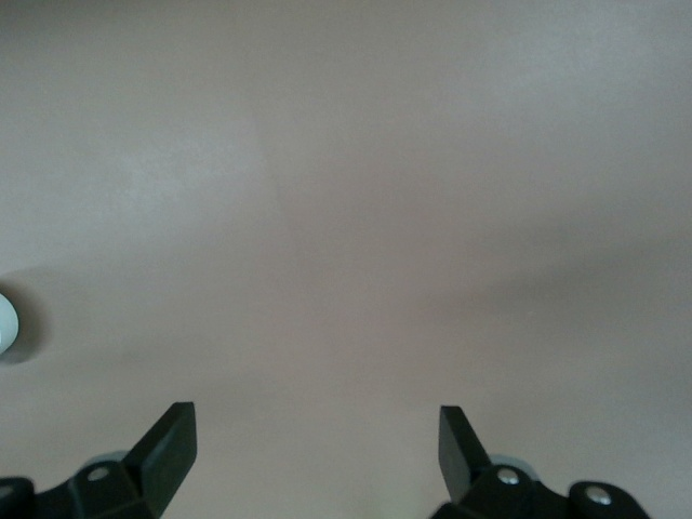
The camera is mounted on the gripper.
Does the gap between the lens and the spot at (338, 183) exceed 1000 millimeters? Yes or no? No.
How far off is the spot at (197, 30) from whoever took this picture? 50 centimeters.
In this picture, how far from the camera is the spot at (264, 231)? 54 centimeters.
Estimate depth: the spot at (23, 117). 52 centimeters.
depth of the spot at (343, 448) 59 centimeters.
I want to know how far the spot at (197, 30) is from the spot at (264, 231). 25 centimeters.
